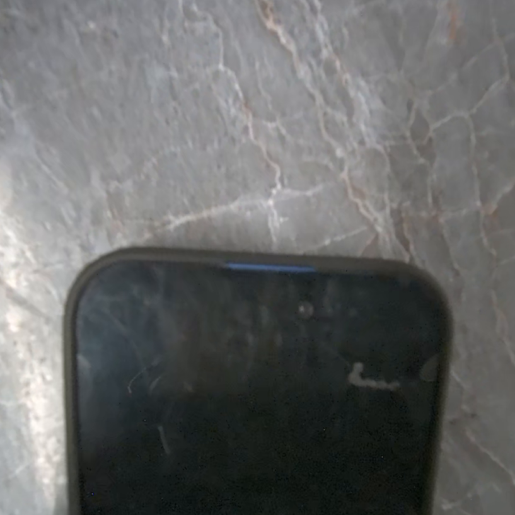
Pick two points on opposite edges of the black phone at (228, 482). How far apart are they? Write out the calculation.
Actual size ≈ 7.8 cm
Opposite edges: (68, 482), (432, 482)
Size in pixels = 432 − 68 = 364 px
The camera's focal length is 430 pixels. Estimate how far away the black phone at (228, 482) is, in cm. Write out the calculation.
Distance from the camera = focal length × actual size ÷ size in pixels = 430 × 7.8 ÷ 364 = 9.2 cm
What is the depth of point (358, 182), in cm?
9.0
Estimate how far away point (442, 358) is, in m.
0.093
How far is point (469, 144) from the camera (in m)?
0.090
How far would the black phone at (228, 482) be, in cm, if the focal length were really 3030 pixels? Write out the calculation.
Distance from the camera = focal length × actual size ÷ size in pixels = 3030 × 7.8 ÷ 364 = 64.9 cm
